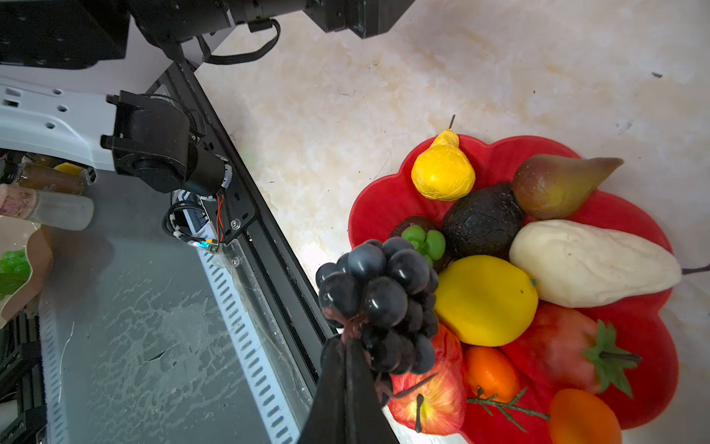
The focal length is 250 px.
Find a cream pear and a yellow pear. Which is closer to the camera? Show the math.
Cream pear: at (591, 265), depth ≈ 17.4 cm
Yellow pear: at (441, 172), depth ≈ 22.0 cm
Depths: 17.4 < 22.0
Closer to the camera: cream pear
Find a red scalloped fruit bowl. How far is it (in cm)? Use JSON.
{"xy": [378, 199], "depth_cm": 26.7}
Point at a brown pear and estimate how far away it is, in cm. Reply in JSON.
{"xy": [557, 184], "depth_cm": 18.9}
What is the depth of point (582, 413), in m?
0.153
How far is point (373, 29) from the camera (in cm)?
15.9
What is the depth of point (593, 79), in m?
0.261
